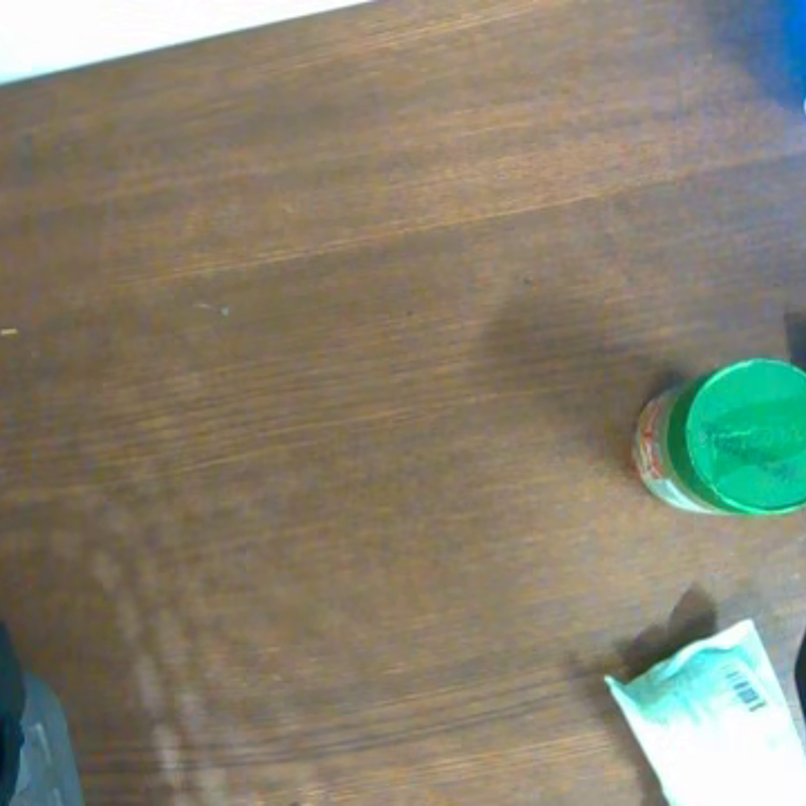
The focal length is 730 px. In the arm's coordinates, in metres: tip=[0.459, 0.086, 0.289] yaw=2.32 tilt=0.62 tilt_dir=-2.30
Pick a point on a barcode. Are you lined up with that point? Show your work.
Barcode: pixel (751, 697)
Where the gripper would land if lowered vertically: (424, 557)
Error right in the picture ≈ 0.154 m
Error up in the picture ≈ -0.062 m
Picture right, in the arm's axes = (cos(yaw), sin(yaw)) = (cos(2.32), sin(2.32)) = (-0.681, 0.732)
Picture up, in the arm's axes = (-sin(yaw), cos(yaw)) = (-0.732, -0.681)
Move = error right × picture right + error up × picture up = 0.154 × (-0.681, 0.732) + (-0.062) × (-0.732, -0.681) = (-0.059, 0.155) m
Target = tip + move = (0.459, 0.086) + (-0.059, 0.155) = (0.400, 0.241) m
Distance to move = √((-0.059)² + 0.155²) = 0.166 m
Lined up (within 0.02 m)? 0.166 ≥ 0.02, so no
